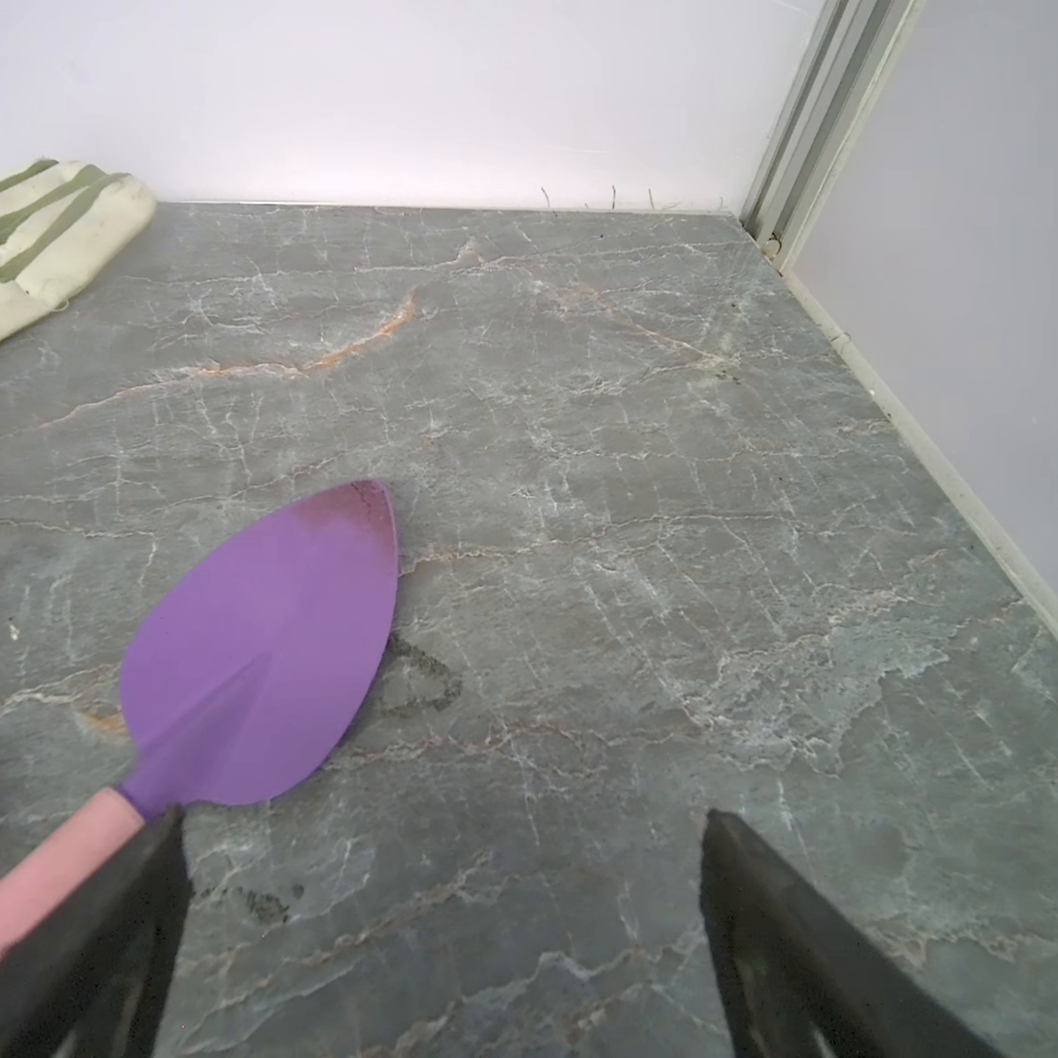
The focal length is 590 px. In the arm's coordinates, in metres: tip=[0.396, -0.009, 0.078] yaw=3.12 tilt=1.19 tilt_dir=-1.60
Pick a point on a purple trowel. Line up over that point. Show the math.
Purple trowel: pixel (253, 651)
Where the gripper would land: (429, 926)
Offset right in the picture: about -0.052 m
Offset up in the picture: about 0.062 m
Picture right, in the arm's axes = (cos(yaw), sin(yaw)) = (cos(3.12), sin(3.12)) = (-1.000, 0.022)
Picture up, in the arm's axes = (-sin(yaw), cos(yaw)) = (-0.022, -1.000)
Move = offset right * picture right + offset up * picture up = -0.052 * (-1.000, 0.022) + 0.062 * (-0.022, -1.000) = (0.051, -0.063) m
Target = tip + move = (0.396, -0.009) + (0.051, -0.063) = (0.447, -0.072) m
Length of the move = sqrt(0.051^2 + (-0.063)^2) = 0.081 m
Lined up to begin with (within 0.02 m)? 0.081 >= 0.02, so no
